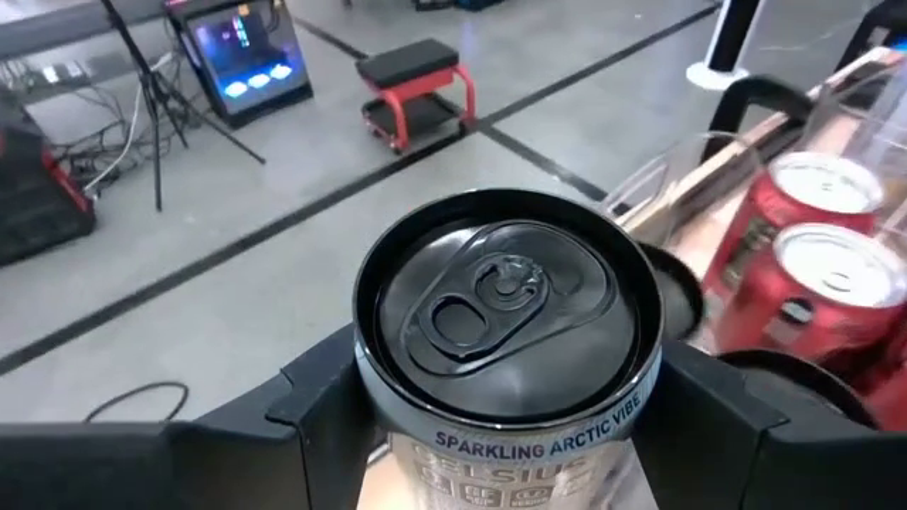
Is the red can @ (817, 189) less than 0.39 meters from where the fingers end? (Y/N)
Y
